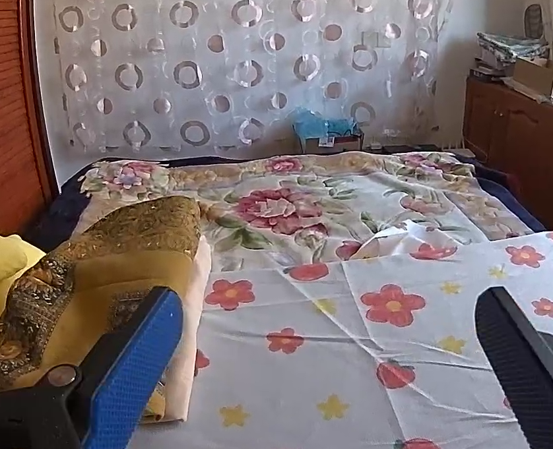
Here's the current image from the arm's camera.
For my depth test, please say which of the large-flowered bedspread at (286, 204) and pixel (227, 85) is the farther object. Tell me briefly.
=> Pixel (227, 85), I'd say.
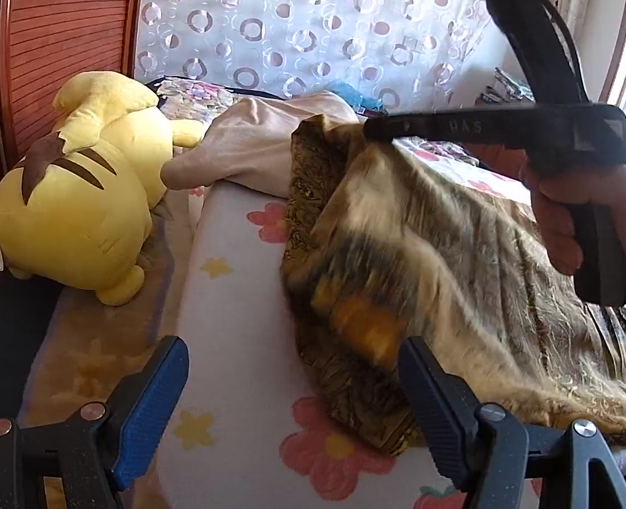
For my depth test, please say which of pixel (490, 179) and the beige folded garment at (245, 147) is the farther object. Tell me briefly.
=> Pixel (490, 179), I'd say.
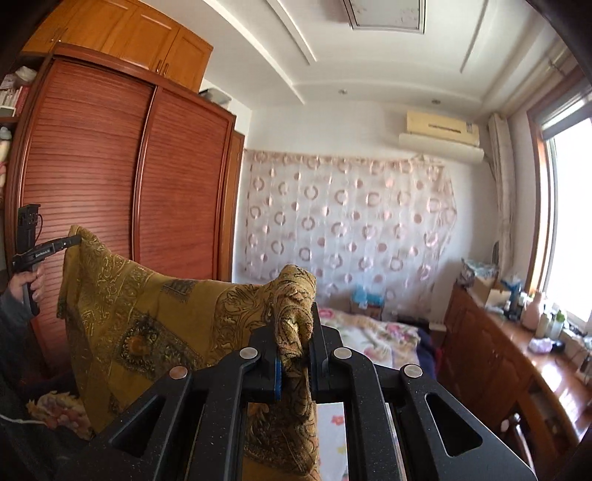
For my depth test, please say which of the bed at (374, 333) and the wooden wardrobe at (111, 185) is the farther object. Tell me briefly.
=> The bed, I'd say.
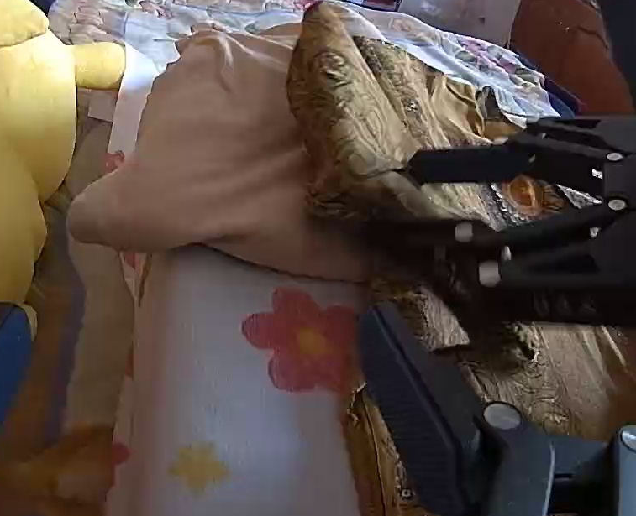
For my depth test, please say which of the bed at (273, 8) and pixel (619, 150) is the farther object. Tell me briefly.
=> The bed at (273, 8), I'd say.
